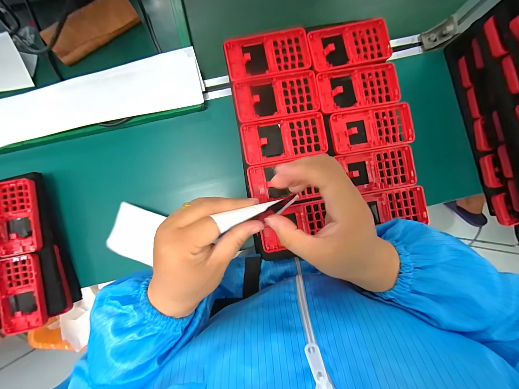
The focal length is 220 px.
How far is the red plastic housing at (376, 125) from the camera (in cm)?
33.2
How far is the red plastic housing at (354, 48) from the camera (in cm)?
33.3
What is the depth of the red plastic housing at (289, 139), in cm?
32.8
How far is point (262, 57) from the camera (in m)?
0.327
